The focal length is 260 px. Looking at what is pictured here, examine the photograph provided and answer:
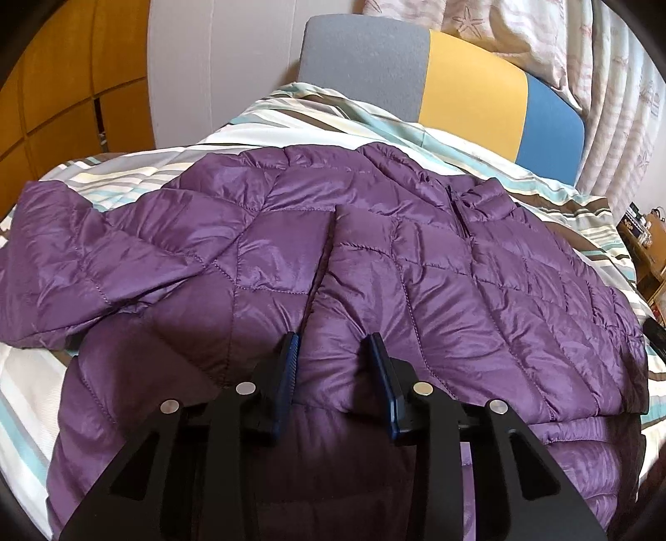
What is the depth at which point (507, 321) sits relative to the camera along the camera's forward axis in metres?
0.143

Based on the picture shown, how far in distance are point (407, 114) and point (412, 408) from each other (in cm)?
80.6

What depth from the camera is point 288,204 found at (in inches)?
6.74

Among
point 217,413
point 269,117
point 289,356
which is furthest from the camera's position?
point 269,117

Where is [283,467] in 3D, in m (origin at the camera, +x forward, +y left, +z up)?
(0.075, 0.018, -0.069)

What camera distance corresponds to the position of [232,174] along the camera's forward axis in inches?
6.85

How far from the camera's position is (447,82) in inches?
21.97

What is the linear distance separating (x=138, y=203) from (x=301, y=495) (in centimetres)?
21.7

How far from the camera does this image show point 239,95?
0.920 m

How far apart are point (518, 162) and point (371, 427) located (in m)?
0.975

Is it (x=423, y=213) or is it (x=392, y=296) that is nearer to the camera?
(x=392, y=296)

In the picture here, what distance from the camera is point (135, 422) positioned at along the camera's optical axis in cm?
6.8

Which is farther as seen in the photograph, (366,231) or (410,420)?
(366,231)

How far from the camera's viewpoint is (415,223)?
7.39 inches

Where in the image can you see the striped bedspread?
(291, 124)

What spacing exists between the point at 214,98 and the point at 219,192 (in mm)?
1228

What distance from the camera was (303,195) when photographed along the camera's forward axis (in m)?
0.178

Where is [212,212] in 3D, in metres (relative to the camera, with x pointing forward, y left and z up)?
(0.151, 0.078, 0.043)

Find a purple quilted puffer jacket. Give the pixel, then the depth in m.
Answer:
(437, 271), 0.156 m
